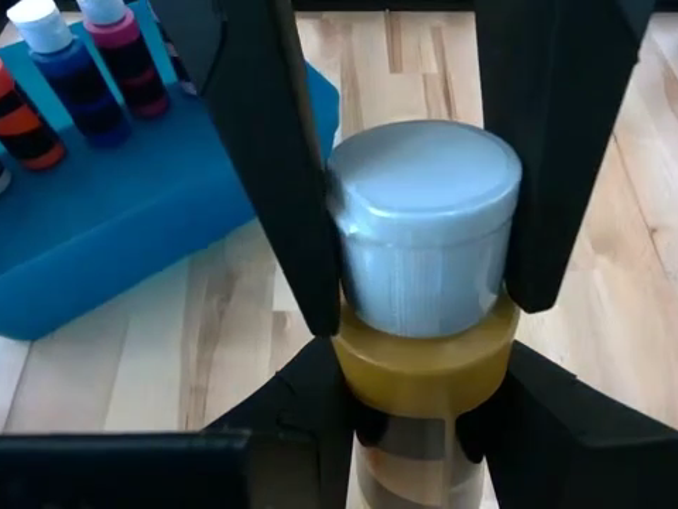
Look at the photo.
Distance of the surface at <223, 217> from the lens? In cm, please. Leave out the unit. 30.4
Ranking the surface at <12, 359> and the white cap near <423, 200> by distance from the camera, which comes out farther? surface at <12, 359>
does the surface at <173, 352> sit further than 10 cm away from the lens Yep.
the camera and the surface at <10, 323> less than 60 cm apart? Yep.
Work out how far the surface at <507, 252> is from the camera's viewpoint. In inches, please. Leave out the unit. 2.6
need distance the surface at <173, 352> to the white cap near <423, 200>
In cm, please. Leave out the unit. 25.8
